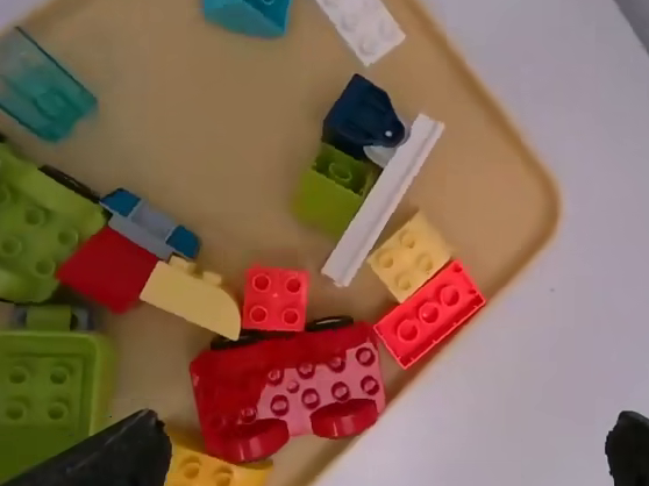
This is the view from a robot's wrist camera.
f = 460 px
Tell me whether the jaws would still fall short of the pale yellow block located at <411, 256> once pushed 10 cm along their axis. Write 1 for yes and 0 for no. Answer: 1
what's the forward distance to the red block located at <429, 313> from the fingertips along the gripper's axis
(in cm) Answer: 15.6 cm.
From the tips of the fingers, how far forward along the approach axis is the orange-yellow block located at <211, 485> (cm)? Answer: 8.7 cm.
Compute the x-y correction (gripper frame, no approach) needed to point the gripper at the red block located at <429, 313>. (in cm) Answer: Right 2.7 cm, down 6.4 cm.
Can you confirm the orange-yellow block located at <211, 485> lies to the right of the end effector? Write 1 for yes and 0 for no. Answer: 0
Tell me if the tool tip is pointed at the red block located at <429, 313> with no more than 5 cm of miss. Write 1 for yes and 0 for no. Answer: 0
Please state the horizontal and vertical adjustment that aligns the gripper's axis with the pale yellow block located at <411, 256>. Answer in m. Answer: Right 0.015 m, down 0.030 m.
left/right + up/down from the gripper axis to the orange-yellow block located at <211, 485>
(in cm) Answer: Left 8.7 cm, down 12.3 cm.
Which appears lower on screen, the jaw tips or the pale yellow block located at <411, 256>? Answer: The jaw tips.
